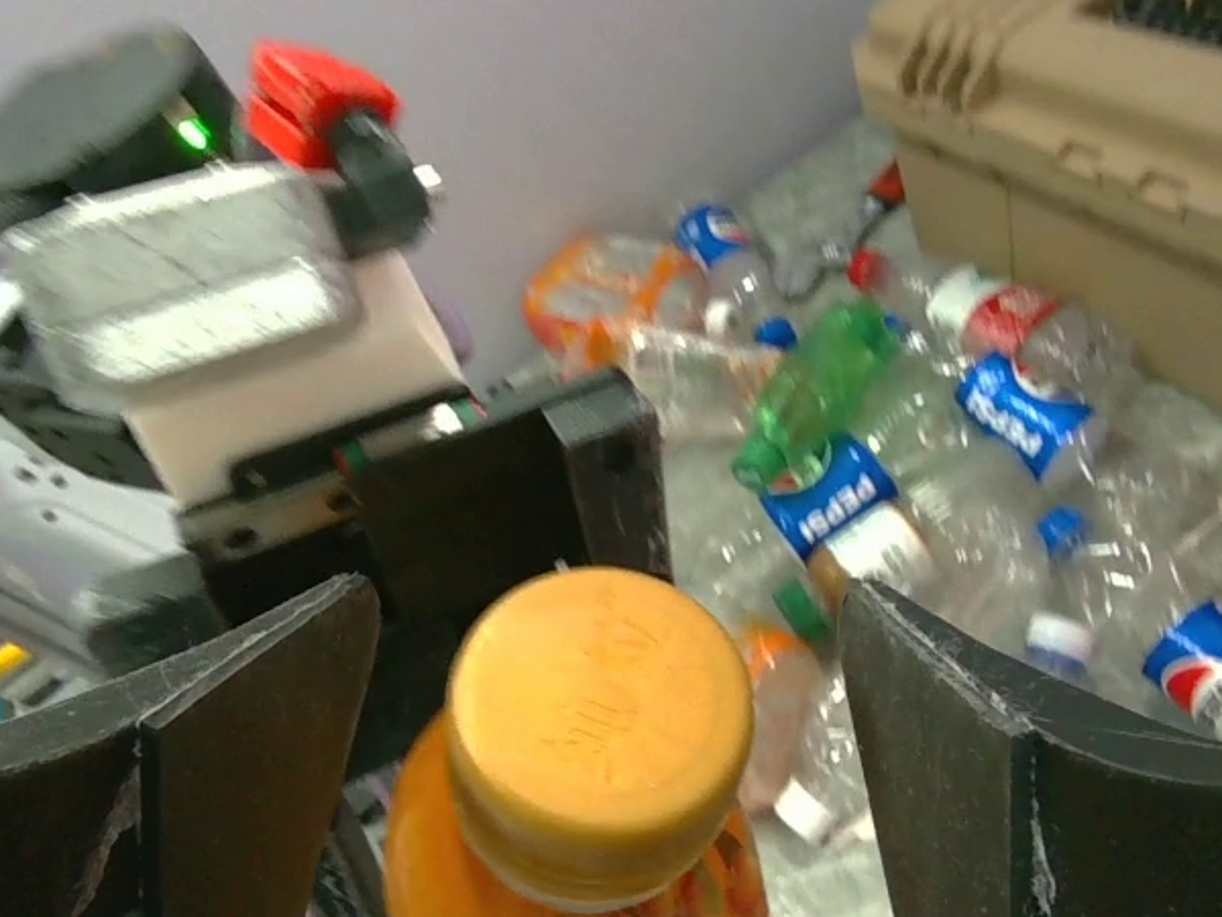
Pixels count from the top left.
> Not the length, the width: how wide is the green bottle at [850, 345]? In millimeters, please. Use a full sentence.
In reality, the green bottle at [850, 345] is 60 millimeters wide.
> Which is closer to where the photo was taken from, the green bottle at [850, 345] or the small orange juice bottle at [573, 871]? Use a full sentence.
Out of the green bottle at [850, 345] and the small orange juice bottle at [573, 871], closest to the camera is the small orange juice bottle.
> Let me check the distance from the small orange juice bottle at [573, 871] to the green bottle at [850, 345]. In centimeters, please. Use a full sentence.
The estimated distance from the green bottle at [850, 345] to the small orange juice bottle at [573, 871] is 51.6 centimeters.
